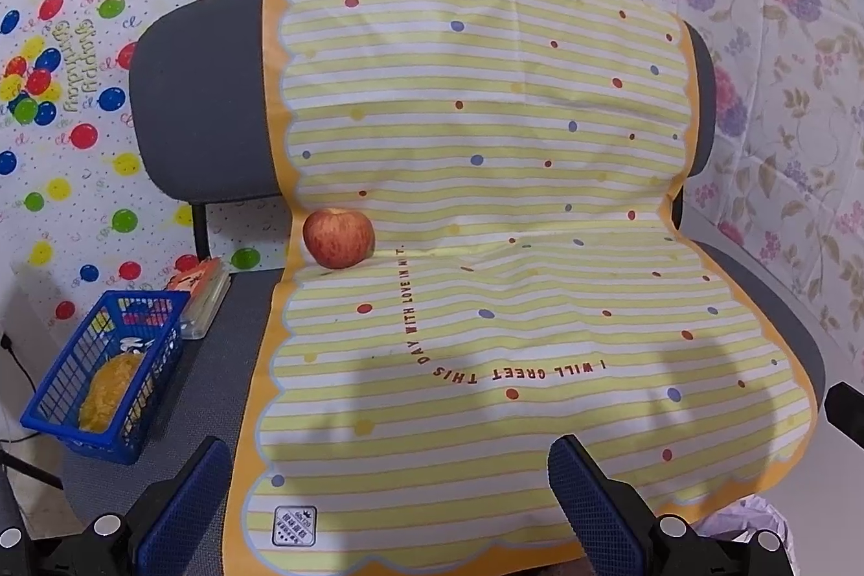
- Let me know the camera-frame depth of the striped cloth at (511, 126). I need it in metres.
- Around 0.402 m.
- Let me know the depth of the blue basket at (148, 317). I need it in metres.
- Around 0.349 m.
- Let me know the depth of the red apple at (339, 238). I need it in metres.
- Around 0.424 m.
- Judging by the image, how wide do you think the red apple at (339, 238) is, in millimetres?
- Looks like 80 mm.
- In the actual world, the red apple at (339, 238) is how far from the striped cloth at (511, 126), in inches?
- Close to 9.4 in.
